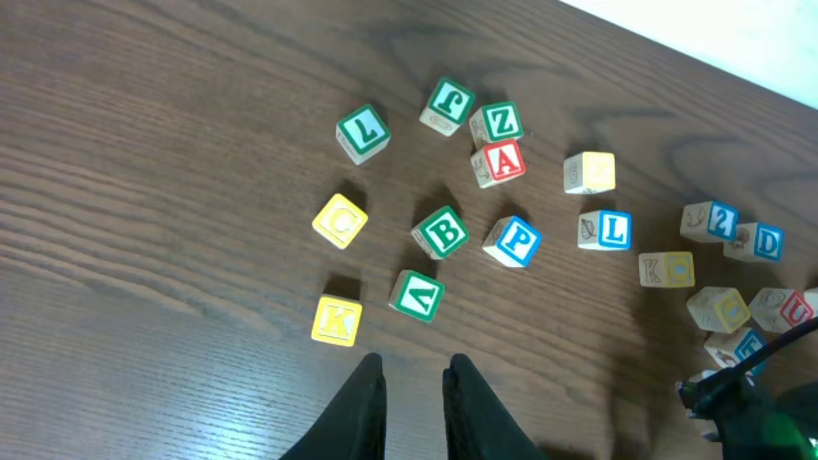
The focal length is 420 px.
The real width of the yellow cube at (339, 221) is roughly 3 cm.
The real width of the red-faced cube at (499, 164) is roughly 4 cm.
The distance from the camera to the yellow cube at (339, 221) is 30 cm.
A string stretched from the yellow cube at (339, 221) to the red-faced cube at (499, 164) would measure 13 cm.
